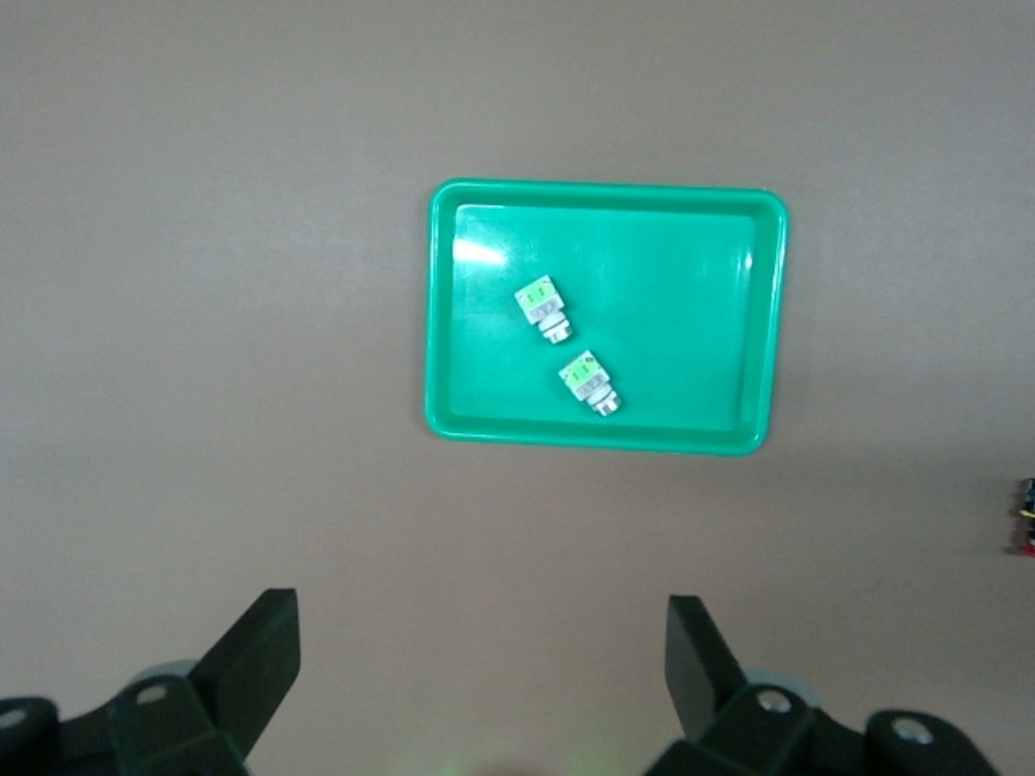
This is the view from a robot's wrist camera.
### How about the green tray at (667,274), does it exceed 430 millimeters across?
No.

### I'd like the distance from the camera to the green tray at (667,274).
616 millimeters.

